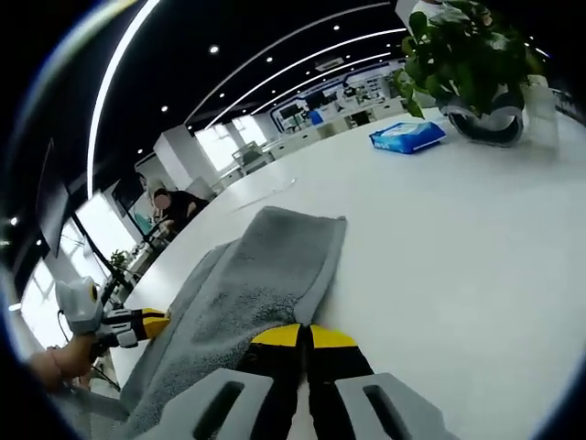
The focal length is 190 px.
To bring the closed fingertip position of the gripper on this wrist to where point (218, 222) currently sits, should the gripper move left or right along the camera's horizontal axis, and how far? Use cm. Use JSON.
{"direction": "left", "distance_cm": 27.6}

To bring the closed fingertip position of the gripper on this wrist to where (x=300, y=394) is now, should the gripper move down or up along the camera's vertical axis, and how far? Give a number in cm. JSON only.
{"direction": "down", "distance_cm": 4.5}

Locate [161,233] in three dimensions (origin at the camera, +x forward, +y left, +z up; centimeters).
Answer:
(173.7, 155.1, 0.5)

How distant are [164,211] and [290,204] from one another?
2.012 metres

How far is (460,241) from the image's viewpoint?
4.82 inches

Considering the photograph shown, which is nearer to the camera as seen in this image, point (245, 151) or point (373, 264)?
point (373, 264)

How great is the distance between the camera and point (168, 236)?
1803mm

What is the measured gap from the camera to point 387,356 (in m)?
0.092

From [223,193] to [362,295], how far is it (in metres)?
1.155

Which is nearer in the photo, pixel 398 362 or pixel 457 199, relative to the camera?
pixel 398 362

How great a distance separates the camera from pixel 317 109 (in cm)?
258.6

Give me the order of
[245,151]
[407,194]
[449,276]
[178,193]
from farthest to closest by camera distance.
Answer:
[245,151] > [178,193] > [407,194] > [449,276]

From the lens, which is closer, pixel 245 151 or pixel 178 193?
pixel 178 193

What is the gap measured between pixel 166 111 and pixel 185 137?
2.605ft

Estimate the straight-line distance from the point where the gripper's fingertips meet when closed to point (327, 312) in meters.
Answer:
0.018

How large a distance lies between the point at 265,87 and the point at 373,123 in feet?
17.982

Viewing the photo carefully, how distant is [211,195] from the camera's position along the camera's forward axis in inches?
91.82

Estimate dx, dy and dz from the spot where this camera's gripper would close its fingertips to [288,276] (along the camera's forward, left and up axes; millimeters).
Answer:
(42, 23, 17)

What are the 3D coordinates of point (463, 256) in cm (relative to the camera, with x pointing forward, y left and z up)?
(11.1, -12.6, -1.7)

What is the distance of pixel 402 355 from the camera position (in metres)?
0.087

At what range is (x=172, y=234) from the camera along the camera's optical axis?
1827 millimetres

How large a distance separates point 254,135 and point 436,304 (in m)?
6.684

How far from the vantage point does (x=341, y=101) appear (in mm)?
2554

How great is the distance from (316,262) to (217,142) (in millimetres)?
5769

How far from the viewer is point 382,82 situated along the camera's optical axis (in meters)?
2.228

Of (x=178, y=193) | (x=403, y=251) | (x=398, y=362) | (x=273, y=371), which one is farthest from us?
(x=178, y=193)

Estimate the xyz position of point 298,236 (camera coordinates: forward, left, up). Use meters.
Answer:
(0.215, 0.003, -0.003)
